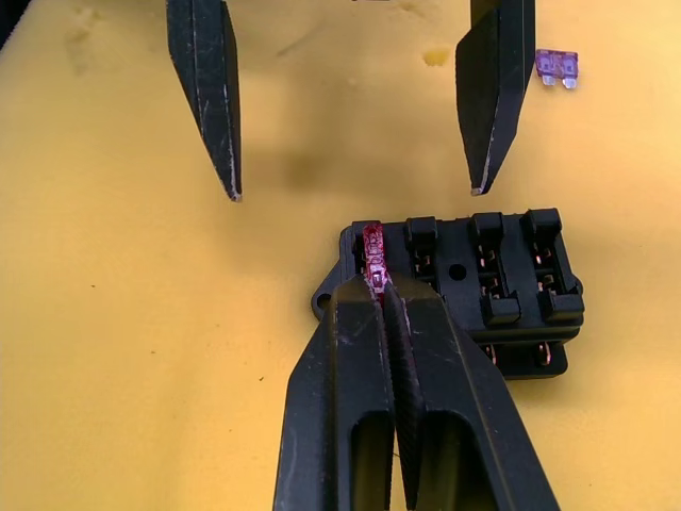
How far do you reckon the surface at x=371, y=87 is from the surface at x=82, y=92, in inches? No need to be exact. 5 inches
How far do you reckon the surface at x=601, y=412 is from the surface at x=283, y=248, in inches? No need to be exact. 5 inches
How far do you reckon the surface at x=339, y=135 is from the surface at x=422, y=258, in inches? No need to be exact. 3 inches
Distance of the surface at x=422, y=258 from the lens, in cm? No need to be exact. 13 centimetres
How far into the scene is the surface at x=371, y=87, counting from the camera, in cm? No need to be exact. 18 centimetres
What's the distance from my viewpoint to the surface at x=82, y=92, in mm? 171 millimetres
